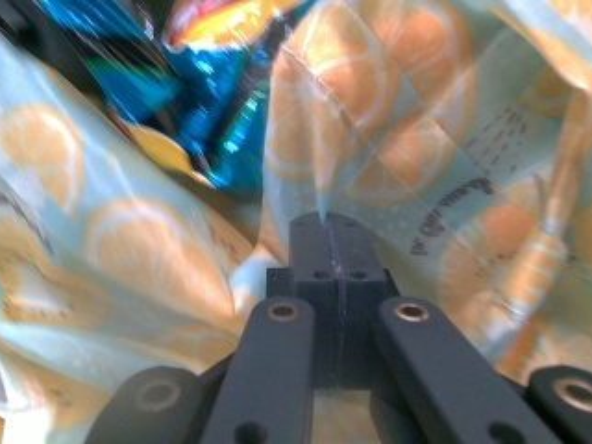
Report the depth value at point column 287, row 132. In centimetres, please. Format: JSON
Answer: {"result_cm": 12.0}
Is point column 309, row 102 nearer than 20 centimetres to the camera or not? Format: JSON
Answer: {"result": true}
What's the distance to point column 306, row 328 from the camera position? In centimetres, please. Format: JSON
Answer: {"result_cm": 6.5}
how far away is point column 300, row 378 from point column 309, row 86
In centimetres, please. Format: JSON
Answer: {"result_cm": 9.8}
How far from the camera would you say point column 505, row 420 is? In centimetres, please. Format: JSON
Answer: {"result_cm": 4.8}
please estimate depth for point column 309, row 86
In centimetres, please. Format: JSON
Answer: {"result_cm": 12.8}
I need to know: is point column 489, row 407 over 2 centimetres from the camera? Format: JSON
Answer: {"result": true}
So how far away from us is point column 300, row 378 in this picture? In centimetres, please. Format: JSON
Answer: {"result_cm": 5.5}
